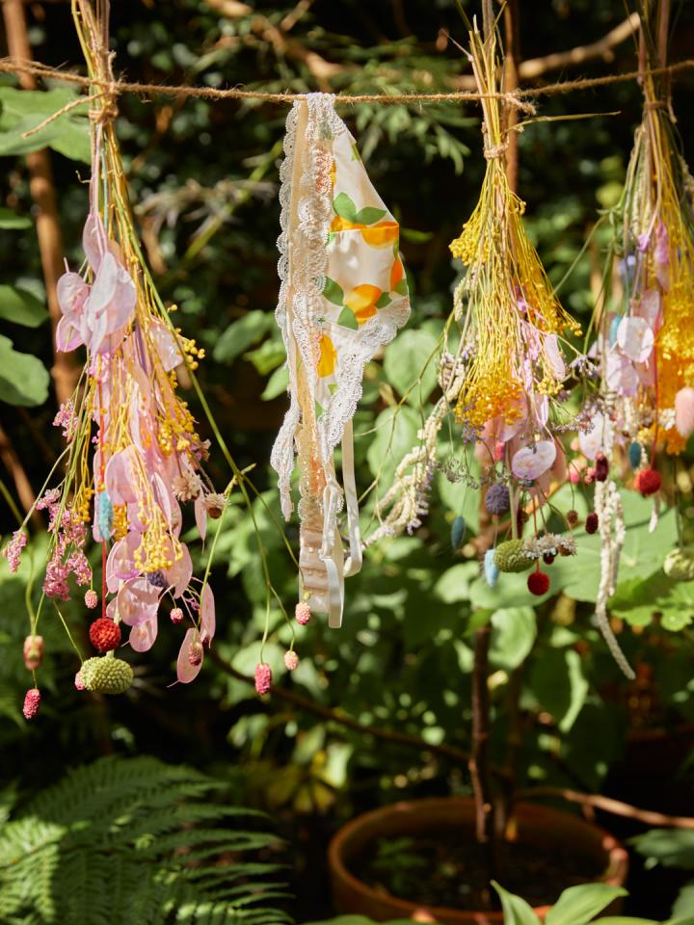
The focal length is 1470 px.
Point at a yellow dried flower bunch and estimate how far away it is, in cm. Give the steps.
Pixel: (502, 284)
Edges: (473, 30), (511, 423)
Size in pixels = sqrt((511 - 473)**2 + (423 - 30)**2) = 395 px
Actual size ~ 30.2 cm
Depth = focal length * actual size / size in pixels = 1470 * 30.2 / 395 = 112.4 cm
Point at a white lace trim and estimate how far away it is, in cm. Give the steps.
Pixel: (310, 287)
Edges: (302, 513), (310, 93)
Size in pixels = sqrt((310 - 302)**2 + (513 - 93)**2) = 420 px
Actual size ~ 30.6 cm
Depth = focal length * actual size / size in pixels = 1470 * 30.6 / 420 = 107.1 cm
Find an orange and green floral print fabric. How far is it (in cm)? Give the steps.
Pixel: (360, 266)
Edges: (331, 389), (346, 131)
Size in pixels = sqrt((346 - 331)**2 + (389 - 131)**2) = 258 px
Actual size ~ 19.1 cm
Depth = focal length * actual size / size in pixels = 1470 * 19.1 / 258 = 108.8 cm
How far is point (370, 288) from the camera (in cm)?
108.8
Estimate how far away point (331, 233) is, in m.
1.081
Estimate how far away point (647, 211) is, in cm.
118.9
